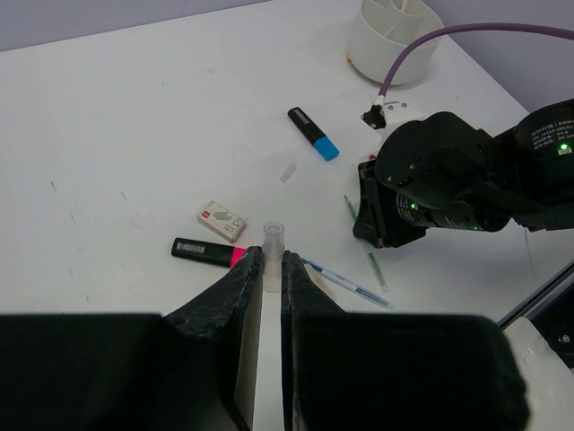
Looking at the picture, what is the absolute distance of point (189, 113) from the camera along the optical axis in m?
0.53

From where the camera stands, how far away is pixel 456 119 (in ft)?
0.86

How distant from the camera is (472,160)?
0.822 ft

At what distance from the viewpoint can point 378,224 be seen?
398mm

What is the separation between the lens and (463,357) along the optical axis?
32 mm

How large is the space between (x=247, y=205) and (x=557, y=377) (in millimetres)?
446

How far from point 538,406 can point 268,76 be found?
59.7cm

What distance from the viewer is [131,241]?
1.394 feet

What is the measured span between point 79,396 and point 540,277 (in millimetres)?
615

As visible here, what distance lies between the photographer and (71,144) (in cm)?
47.2

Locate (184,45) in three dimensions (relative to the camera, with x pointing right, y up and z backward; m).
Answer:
(-0.176, 0.296, -0.598)

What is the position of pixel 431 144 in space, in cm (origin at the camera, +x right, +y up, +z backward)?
(10.4, 5.4, -25.3)

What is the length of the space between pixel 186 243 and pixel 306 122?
0.26 m

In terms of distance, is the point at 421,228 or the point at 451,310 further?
the point at 451,310

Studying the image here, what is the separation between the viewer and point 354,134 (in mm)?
570

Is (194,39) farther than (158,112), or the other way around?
(194,39)

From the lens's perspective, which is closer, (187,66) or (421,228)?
(421,228)
